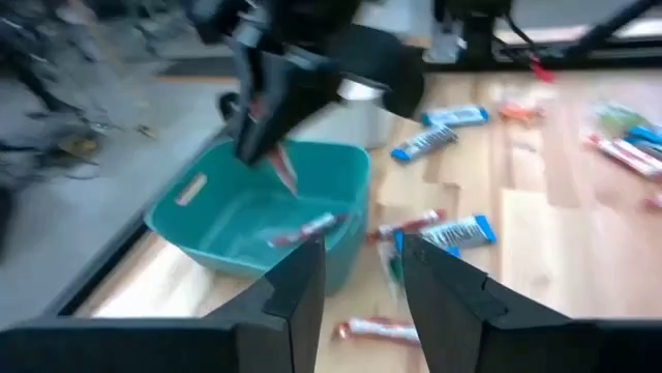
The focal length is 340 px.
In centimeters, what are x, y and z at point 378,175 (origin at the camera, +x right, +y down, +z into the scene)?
(5.5, -1.7, 41.9)

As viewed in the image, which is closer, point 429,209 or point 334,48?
point 334,48

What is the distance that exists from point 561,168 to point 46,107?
3836mm

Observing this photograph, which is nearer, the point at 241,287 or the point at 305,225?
the point at 241,287

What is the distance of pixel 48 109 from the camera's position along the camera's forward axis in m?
2.928

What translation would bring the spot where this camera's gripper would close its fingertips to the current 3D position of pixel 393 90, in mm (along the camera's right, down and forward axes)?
(21, -71, 65)

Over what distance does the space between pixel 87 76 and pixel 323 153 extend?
14.435 feet

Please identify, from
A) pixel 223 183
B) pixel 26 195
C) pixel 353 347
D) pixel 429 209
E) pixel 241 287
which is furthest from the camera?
pixel 26 195

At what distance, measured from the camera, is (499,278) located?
0.291 m

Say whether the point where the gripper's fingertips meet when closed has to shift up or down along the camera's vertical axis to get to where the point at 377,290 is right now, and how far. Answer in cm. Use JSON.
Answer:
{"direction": "down", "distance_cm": 7.3}

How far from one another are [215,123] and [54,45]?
268.8cm

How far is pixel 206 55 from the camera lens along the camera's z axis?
11.460 ft

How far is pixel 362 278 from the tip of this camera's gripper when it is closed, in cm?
21.8

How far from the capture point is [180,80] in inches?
123.96

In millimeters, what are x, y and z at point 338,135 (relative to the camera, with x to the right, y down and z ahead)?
(7, -74, 459)

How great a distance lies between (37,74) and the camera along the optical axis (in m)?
2.808

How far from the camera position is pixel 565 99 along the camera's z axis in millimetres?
461

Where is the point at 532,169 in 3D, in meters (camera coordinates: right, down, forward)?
(0.225, -0.023, 0.378)

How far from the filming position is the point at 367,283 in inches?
12.29

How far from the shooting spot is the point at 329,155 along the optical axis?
1.170ft

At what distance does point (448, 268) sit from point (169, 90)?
342.4cm

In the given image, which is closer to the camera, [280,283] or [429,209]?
[280,283]

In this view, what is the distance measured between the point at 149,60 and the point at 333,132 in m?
4.074

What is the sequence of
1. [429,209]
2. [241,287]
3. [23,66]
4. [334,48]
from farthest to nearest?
[23,66], [429,209], [241,287], [334,48]

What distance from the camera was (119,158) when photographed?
2.303 metres

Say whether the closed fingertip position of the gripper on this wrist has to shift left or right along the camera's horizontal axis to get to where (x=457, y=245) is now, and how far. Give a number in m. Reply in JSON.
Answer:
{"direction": "right", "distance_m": 0.107}

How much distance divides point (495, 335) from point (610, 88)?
0.564 metres
